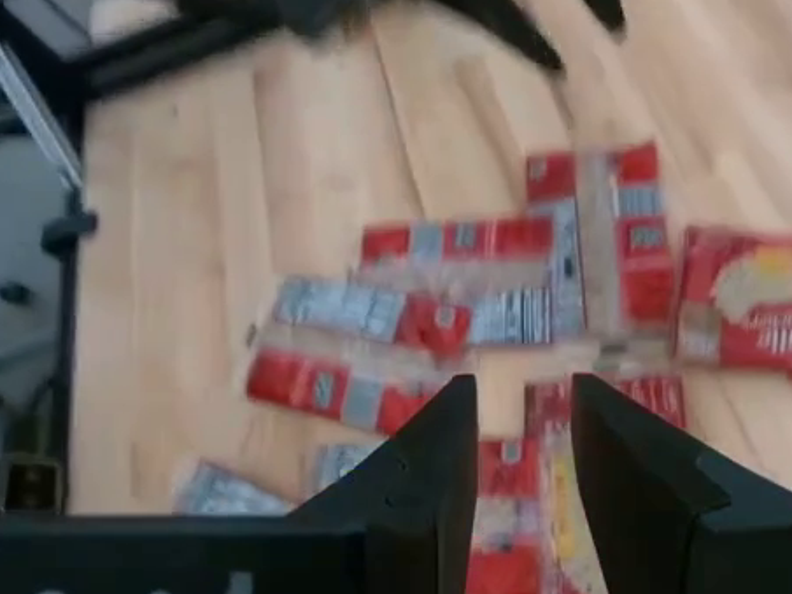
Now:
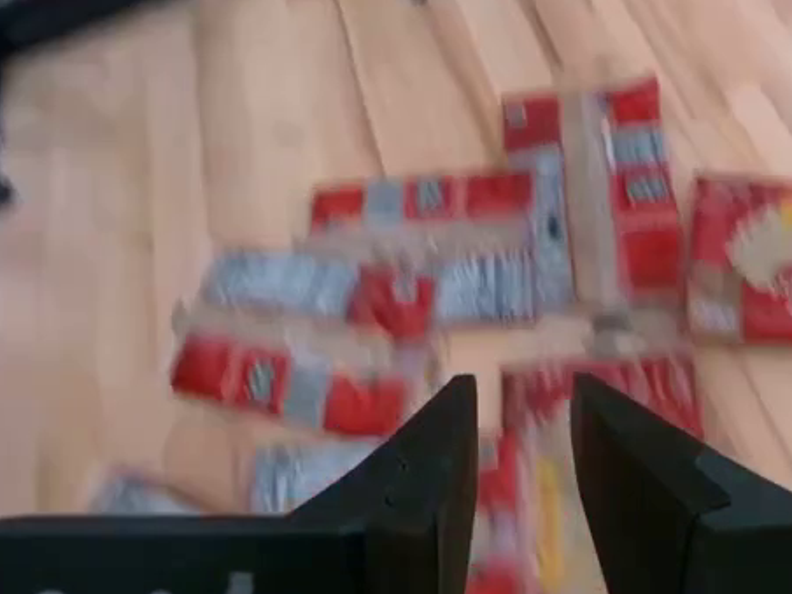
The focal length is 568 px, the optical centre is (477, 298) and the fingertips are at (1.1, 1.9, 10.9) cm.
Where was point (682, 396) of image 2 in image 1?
[672, 410]
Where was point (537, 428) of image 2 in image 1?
[553, 433]
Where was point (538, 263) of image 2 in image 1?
[556, 297]
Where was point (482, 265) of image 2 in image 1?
[510, 297]
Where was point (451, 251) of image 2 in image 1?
[483, 285]
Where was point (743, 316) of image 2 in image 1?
[722, 345]
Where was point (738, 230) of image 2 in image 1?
[720, 273]
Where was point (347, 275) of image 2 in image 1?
[396, 303]
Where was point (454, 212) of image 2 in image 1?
[486, 252]
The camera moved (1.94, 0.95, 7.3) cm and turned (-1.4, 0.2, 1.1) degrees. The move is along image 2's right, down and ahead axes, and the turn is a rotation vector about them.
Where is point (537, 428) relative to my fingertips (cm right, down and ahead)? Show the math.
Same point in image 1: (553, 433)
Lens distortion: small, but the parallax is too slight for a reliable depth
Depth by eye: about 30.9 cm
Right of the camera = (x - centre x) * depth / focal length = (537 - 477) * 30.9 / 568 = 3.3 cm
Down from the camera = (y - centre y) * depth / focal length = (428 - 298) * 30.9 / 568 = 7.1 cm
From the fingertips = (right, down, depth) - fingertips = (3.3, 7.1, 30.9) - (1.1, 1.9, 10.9) = (2.2, 5.2, 20.0) cm
If I closed now, would that point be between the fingertips? no
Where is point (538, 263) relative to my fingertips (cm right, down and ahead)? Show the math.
Same point in image 1: (556, 297)
Lens distortion: small
With the camera's turn undone = (556, 297) rotated by (1.4, -0.2, -1.1) degrees = (554, 282)
Parallax in y = 282 - 263 = 19 px
Pixels from centre = 282 - 298 = -16 px
Depth = (focal length * move down - pixels from centre * move ahead) / parallax = (568 * 0.95 - (-16) * 7.3) / 19 = (539.6 - (-116.8)) / 19 = 656.4 / 19 = 34.5 cm
Right of the camera = (x - centre x) * depth / focal length = (538 - 477) * 34.5 / 568 = 3.7 cm
Down from the camera = (y - centre y) * depth / focal length = (263 - 298) * 34.5 / 568 = -2.1 cm
From the fingertips = (right, down, depth) - fingertips = (3.7, -2.1, 34.5) - (1.1, 1.9, 10.9) = (2.6, -4.0, 23.6) cm
If I closed now, would that point be between the fingertips? no
